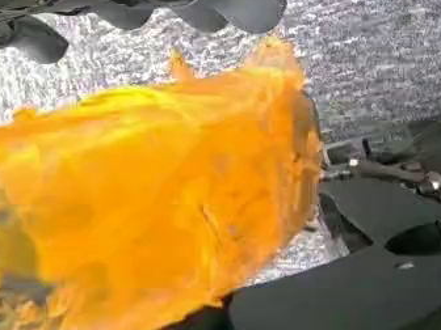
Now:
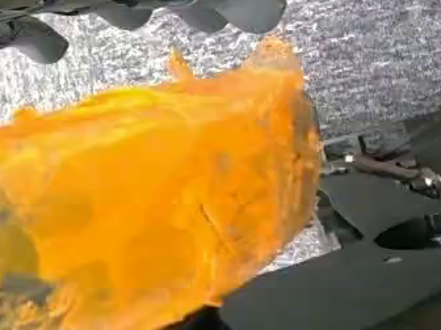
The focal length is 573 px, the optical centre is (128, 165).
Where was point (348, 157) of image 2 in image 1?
[352, 161]
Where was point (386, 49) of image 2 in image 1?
[389, 52]
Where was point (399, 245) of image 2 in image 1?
[410, 251]
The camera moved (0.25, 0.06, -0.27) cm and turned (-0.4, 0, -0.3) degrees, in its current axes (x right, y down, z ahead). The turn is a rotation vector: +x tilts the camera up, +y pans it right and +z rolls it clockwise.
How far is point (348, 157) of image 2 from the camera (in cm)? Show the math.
Same point in image 1: (352, 161)
Lens distortion: small
With the camera's turn undone = (352, 161) rotated by (0.4, 0, 0.3) degrees = (352, 158)
Shift in x = 352 - 348 = 4 px, too small to triangulate
Depth by eye ≈ 50.8 cm
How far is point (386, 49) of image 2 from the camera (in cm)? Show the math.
Same point in image 1: (389, 52)
Lens distortion: small
With the camera's turn undone = (389, 52) rotated by (0.4, 0, 0.3) degrees = (390, 49)
Shift in x = 390 - 386 = 4 px, too small to triangulate
Depth by eye ≈ 51.5 cm
